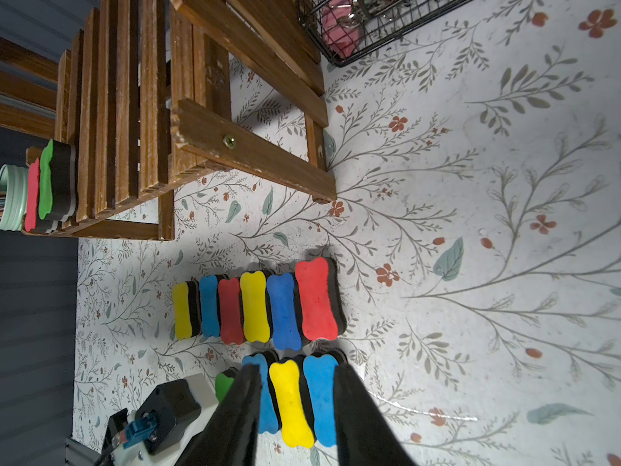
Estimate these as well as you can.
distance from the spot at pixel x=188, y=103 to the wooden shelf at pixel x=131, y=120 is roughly 10.9 centimeters
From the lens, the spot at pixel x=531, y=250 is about 19.0 centimeters away.
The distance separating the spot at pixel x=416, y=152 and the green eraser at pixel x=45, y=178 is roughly 34.9 centimeters.
